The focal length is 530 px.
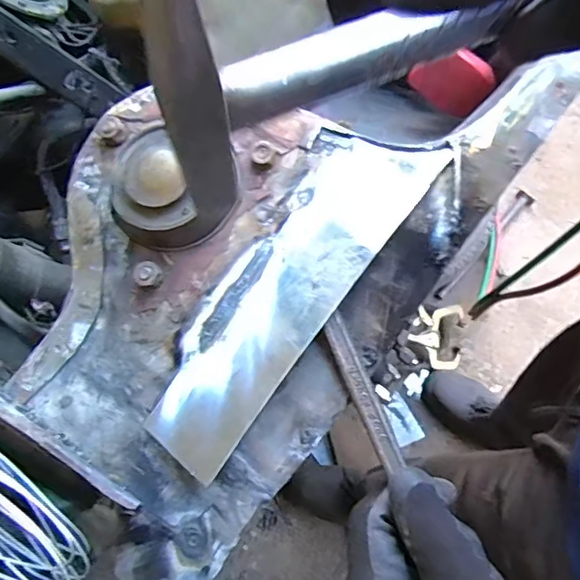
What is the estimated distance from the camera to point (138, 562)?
30.5 cm

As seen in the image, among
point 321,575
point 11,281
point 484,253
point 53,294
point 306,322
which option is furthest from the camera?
point 484,253

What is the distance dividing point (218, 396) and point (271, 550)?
3.484ft

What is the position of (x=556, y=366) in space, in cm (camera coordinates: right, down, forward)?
(40.9, 11.7, 81.3)

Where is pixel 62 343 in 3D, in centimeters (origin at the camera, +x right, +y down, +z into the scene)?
(-14.1, 3.3, 32.8)

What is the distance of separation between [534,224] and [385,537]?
1362 millimetres

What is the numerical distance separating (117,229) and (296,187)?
11.3 centimetres

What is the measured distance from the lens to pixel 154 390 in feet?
1.037

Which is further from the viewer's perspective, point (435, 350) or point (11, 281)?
point (435, 350)

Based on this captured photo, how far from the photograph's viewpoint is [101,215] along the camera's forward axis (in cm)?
32.7

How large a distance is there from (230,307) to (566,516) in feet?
1.275

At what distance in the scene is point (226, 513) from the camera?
299mm

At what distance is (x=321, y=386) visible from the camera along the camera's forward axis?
0.989 feet

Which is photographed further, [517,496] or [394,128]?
[517,496]

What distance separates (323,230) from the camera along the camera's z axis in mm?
304

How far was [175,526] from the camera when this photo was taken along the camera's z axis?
30.3cm

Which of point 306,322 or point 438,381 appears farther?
point 438,381

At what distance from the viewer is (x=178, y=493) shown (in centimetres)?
30.8

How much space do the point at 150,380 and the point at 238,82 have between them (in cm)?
19.5

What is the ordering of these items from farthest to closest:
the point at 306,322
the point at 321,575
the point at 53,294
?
the point at 321,575 > the point at 53,294 > the point at 306,322

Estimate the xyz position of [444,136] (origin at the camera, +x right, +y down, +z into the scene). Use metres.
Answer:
(0.092, -0.092, 0.317)

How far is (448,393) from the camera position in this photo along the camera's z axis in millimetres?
1248

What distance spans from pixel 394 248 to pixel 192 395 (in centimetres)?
14.3
